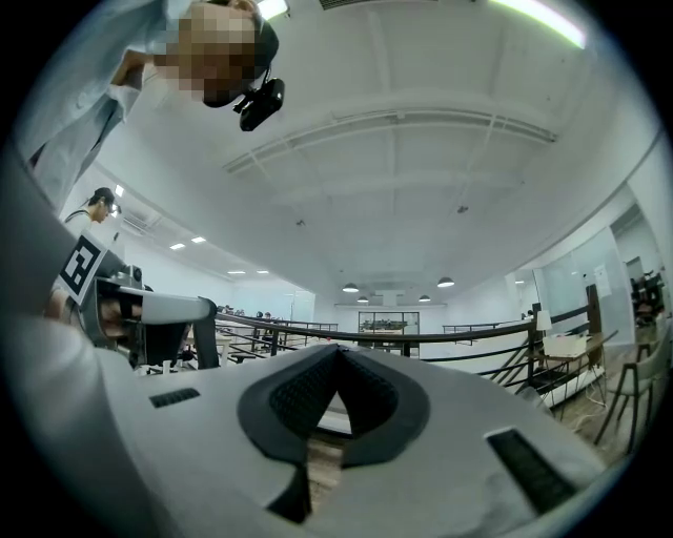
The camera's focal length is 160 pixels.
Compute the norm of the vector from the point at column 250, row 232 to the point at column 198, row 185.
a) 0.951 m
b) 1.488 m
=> b)
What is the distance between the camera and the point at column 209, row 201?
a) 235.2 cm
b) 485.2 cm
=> a)
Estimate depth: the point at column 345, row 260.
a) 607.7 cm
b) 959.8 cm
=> a)
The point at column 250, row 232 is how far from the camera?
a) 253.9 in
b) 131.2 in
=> b)
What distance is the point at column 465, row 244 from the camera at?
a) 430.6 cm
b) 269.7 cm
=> a)
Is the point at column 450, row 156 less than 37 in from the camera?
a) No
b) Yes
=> a)
